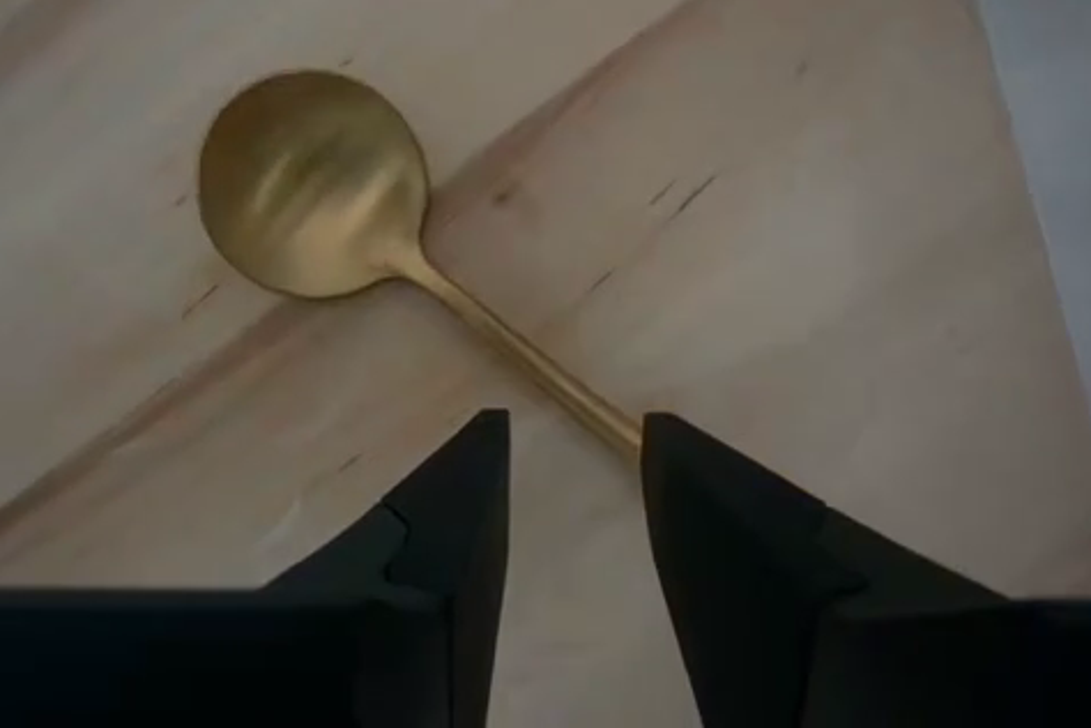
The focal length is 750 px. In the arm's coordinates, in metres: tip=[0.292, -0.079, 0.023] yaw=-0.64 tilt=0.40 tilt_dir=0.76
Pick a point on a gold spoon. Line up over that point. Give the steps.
Gold spoon: at (318, 187)
Where the gripper would land: (561, 430)
Error right in the image: about -0.042 m
Error up in the image: about 0.041 m
Image right, in the arm's axes = (cos(yaw), sin(yaw)) = (cos(-0.64), sin(-0.64)) = (0.802, -0.597)
Image up, in the arm's axes = (-sin(yaw), cos(yaw)) = (0.597, 0.802)
Move = error right * image right + error up * image up = -0.042 * (0.802, -0.597) + 0.041 * (0.597, 0.802) = (-0.009, 0.058) m
Target = tip + move = (0.292, -0.079) + (-0.009, 0.058) = (0.283, -0.021) m
Length of the move = sqrt((-0.009)^2 + 0.058^2) = 0.059 m
Lined up before the move (within 0.02 m)? 0.059 >= 0.02, so no
